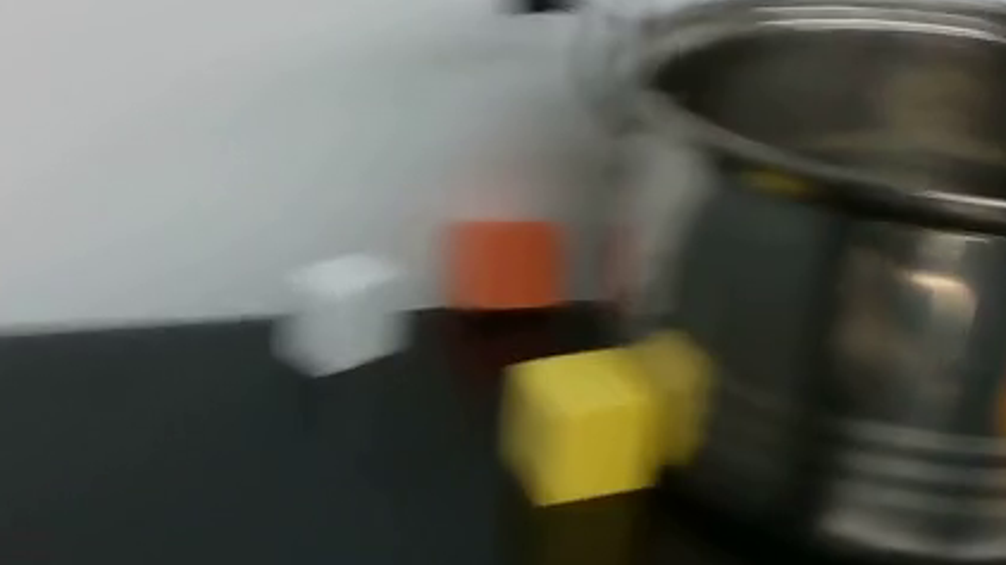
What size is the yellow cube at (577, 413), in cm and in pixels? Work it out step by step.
Real span ~ 5.1 cm
Endpoints: (569, 357), (589, 496)
Apparent span = sqrt((589 - 569)**2 + (496 - 357)**2) = 140 px
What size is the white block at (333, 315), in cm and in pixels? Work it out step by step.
Real span ~ 5.0 cm
Endpoints: (282, 318), (404, 311)
Apparent span = sqrt((404 - 282)**2 + (318 - 311)**2) = 122 px
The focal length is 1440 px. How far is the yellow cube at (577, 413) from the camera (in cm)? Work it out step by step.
Distance = focal length * real span / apparent span = 1440 * 5.1 / 140 = 52.5 cm
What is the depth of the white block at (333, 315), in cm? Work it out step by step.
Distance = focal length * real span / apparent span = 1440 * 5.0 / 122 = 59.0 cm
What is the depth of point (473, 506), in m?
0.49
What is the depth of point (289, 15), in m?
0.55
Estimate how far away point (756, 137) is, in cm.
55.9
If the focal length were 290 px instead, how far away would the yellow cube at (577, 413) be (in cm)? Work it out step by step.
Distance = focal length * real span / apparent span = 290 * 5.1 / 140 = 10.6 cm
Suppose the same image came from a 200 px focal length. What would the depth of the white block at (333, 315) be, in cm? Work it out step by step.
Distance = focal length * real span / apparent span = 200 * 5.0 / 122 = 8.2 cm
